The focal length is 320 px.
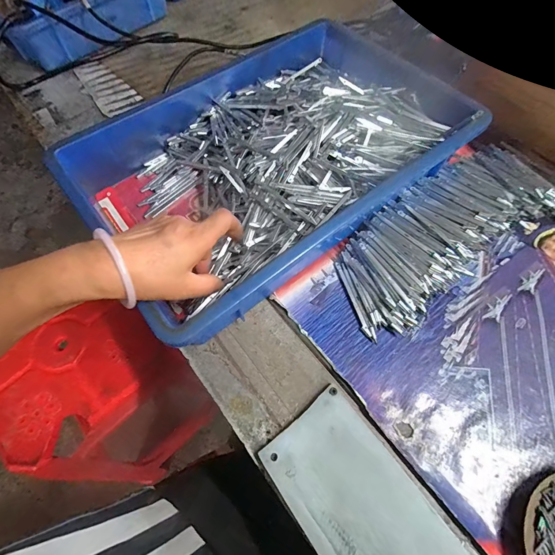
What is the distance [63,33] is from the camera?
1.683ft

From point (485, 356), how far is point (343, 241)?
187 mm

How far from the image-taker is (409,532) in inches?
9.85

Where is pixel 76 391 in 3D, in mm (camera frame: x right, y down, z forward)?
(-301, 171, 475)

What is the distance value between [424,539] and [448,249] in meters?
0.257

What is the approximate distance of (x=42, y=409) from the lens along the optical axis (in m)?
0.465

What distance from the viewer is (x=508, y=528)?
25.0cm

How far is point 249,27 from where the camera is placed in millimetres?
592

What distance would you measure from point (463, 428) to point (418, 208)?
0.229 meters

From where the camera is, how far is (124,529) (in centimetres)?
27.6

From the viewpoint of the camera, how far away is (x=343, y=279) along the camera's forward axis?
0.358 meters

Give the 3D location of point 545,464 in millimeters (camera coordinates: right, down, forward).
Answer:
(230, 160, 272)

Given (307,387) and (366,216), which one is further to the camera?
(366,216)

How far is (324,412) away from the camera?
0.954ft

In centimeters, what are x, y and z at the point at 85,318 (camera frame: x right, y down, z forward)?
(-31.4, 6.8, 52.1)

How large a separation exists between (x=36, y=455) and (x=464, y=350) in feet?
1.837

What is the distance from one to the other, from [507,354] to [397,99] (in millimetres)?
331

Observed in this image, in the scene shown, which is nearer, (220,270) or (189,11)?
(220,270)

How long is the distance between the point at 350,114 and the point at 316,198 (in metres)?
0.130

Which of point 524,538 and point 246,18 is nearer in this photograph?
point 524,538

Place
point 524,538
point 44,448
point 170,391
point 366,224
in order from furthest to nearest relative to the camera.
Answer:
point 170,391
point 44,448
point 366,224
point 524,538

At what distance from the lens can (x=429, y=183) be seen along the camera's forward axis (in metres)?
0.383

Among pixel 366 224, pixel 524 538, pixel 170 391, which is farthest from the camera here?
pixel 170 391
